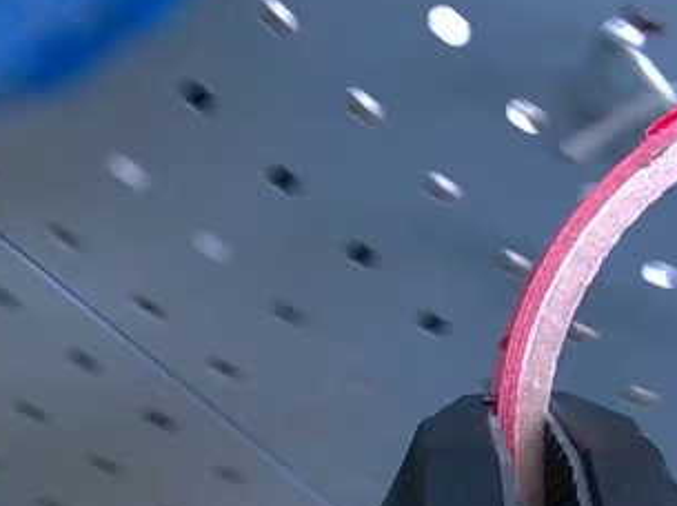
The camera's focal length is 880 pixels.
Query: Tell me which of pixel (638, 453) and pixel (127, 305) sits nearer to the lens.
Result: pixel (638, 453)
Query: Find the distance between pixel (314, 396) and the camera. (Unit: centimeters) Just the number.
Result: 21.4
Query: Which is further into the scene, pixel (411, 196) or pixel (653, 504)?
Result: pixel (411, 196)
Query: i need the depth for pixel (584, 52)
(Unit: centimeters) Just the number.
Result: 15.9
